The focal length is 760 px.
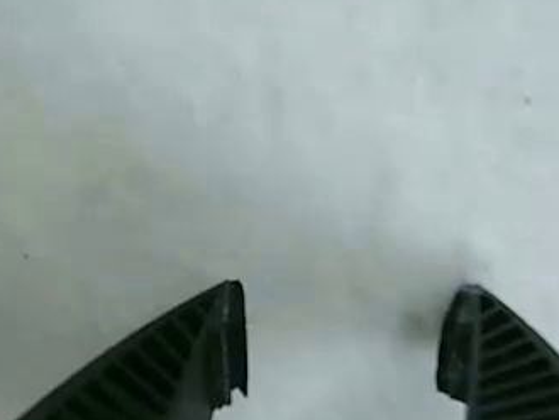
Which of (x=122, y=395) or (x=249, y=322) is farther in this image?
(x=249, y=322)

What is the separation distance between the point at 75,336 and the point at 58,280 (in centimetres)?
1.0

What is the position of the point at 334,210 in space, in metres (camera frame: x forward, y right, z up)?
(0.116, 0.008, 0.000)

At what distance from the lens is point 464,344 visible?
10.9cm

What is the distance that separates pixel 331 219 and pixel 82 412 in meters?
0.04

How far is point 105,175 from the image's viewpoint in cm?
11.6

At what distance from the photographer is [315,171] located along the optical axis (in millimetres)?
114

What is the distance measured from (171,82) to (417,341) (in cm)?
5.6

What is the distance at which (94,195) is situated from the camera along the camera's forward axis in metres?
0.12

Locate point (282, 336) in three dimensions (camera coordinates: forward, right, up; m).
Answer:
(0.123, 0.000, -0.020)

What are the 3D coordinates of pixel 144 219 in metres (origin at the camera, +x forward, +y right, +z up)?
(0.118, -0.021, -0.001)

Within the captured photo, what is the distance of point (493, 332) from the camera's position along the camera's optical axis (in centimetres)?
10.8

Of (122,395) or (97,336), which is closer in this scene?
(122,395)

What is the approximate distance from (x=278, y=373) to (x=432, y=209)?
3.7 centimetres

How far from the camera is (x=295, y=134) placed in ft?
0.37

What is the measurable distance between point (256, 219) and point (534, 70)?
46 millimetres

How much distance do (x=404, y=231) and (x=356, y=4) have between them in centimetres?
3.5

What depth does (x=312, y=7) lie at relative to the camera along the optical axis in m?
0.11

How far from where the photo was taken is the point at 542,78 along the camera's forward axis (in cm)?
10.8

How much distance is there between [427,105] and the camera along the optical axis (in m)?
0.11
